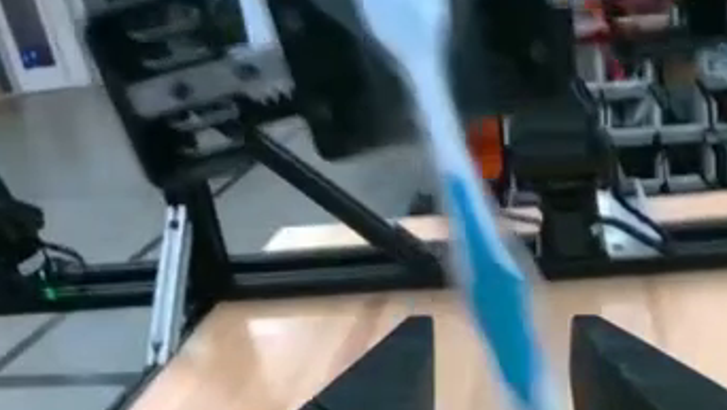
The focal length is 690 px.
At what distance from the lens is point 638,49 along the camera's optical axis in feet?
0.66

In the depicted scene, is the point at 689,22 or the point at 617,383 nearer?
the point at 617,383

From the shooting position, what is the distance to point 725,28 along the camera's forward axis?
0.19 metres

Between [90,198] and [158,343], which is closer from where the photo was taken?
[158,343]

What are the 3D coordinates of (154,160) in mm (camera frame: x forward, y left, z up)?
(215, 62, 13)

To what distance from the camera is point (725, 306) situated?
1.723 feet

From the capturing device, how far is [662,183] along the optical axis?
205.8cm

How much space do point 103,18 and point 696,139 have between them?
2136 millimetres

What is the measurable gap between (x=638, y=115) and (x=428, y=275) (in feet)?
5.69

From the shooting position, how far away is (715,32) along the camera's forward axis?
19.6cm

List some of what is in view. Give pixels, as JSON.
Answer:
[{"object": "blue toothbrush handle", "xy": [483, 272]}]

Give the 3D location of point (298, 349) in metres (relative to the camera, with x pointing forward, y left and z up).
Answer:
(0.601, 0.054, -0.126)

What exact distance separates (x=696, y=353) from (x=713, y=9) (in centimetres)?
35.9

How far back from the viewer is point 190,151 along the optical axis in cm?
22.1

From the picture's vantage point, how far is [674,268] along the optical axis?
0.59 metres

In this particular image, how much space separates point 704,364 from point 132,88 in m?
0.43

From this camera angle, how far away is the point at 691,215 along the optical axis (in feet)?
2.15

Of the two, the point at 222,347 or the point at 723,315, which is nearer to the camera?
the point at 723,315
